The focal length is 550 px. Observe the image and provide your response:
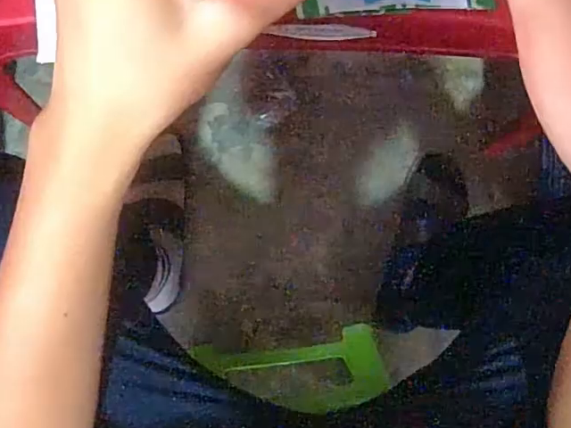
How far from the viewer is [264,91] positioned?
2.588 ft

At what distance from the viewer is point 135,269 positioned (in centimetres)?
65.9

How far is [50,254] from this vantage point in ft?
0.728

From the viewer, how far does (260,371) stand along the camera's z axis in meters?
0.633
